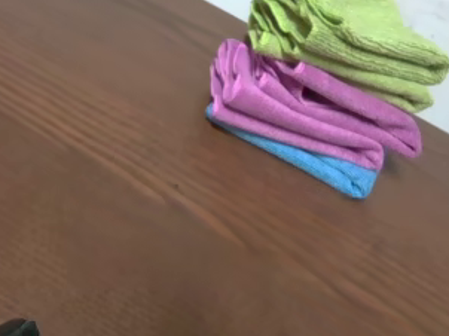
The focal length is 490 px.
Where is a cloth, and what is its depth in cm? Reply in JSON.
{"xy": [338, 173], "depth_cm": 41.3}
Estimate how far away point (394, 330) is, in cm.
32.5
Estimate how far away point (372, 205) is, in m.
0.422
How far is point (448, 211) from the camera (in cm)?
46.8
